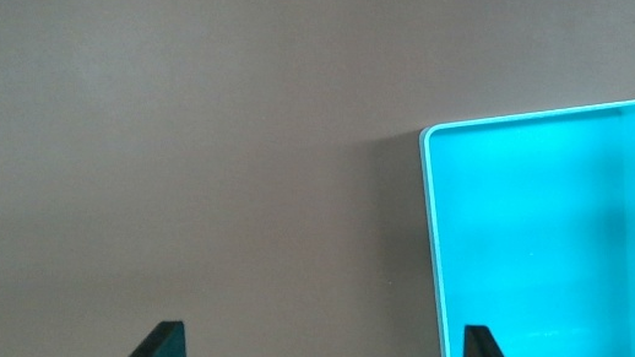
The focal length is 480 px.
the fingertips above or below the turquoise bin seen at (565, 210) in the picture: below
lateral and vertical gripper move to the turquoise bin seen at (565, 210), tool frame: 24.3 cm right, 3.5 cm down
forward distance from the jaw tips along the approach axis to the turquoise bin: 35.7 cm
